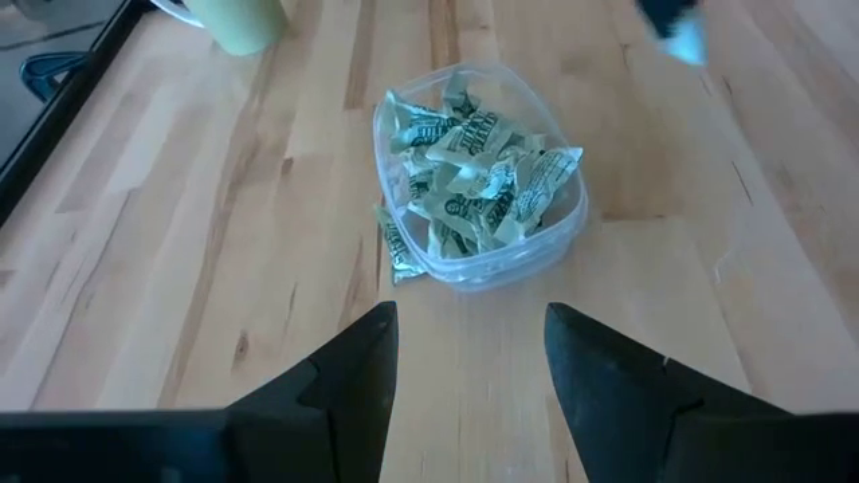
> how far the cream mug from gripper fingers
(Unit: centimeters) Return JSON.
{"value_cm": 43.4}
